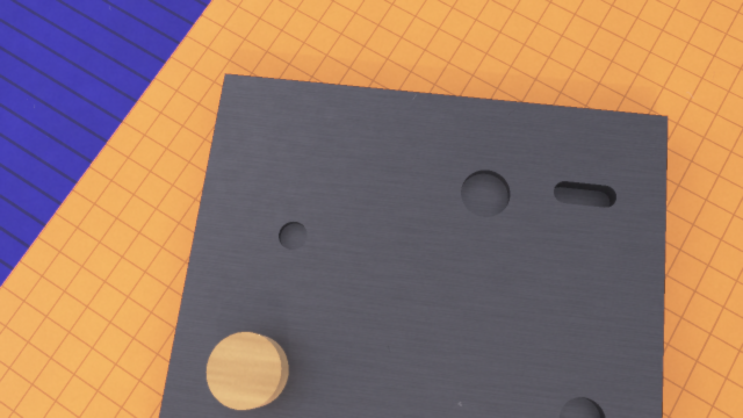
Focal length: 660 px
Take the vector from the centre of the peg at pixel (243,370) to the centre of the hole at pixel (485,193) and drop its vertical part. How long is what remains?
~11.5cm
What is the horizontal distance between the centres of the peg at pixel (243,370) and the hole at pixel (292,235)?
~5.4cm
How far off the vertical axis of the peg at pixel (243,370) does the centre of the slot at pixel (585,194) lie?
~14.7cm
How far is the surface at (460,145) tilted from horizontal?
~0 deg
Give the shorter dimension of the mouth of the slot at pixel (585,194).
~0.9cm
